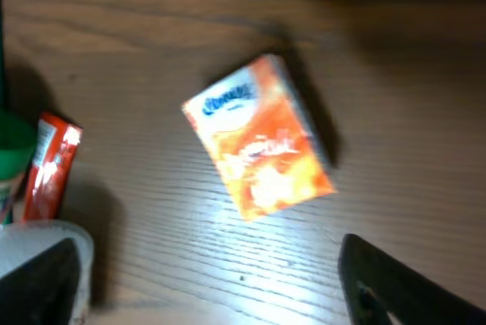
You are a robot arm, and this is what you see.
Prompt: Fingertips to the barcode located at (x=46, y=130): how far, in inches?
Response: 7.1 inches

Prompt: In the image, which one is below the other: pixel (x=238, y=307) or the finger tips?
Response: Pixel (x=238, y=307)

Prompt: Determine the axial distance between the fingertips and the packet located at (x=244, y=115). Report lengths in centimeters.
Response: 7.4 centimeters

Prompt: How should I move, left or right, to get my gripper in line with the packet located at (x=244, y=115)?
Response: Right

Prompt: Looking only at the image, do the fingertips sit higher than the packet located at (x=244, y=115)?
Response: No

